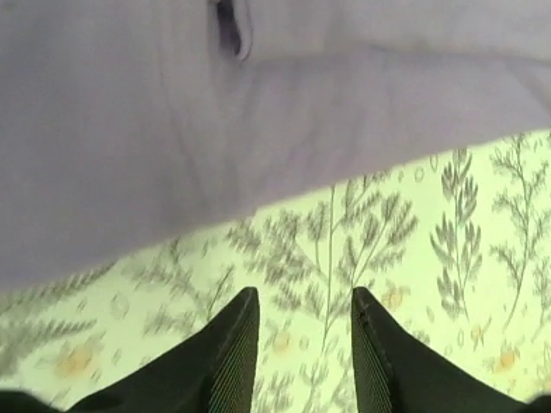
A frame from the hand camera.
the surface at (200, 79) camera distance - 0.226 meters
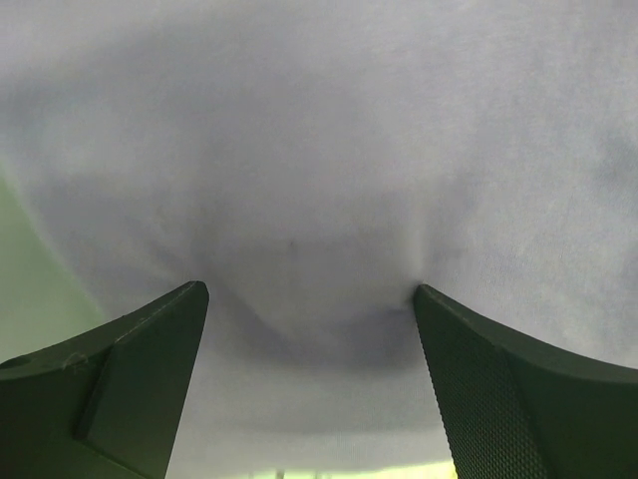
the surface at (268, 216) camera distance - 0.141 meters
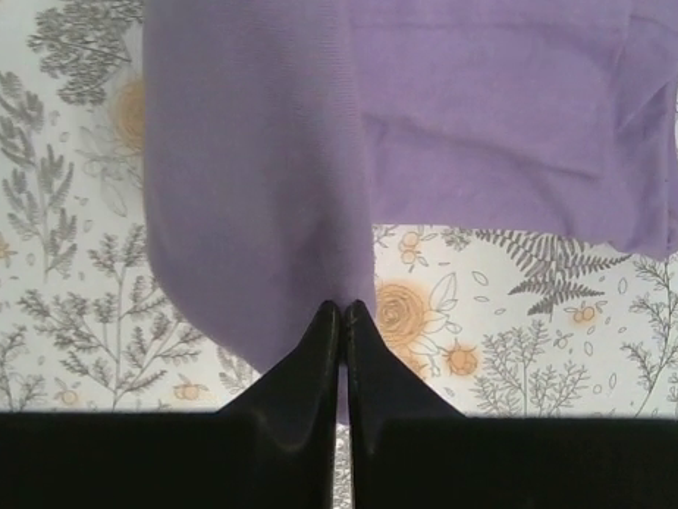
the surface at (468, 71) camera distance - 0.301 meters
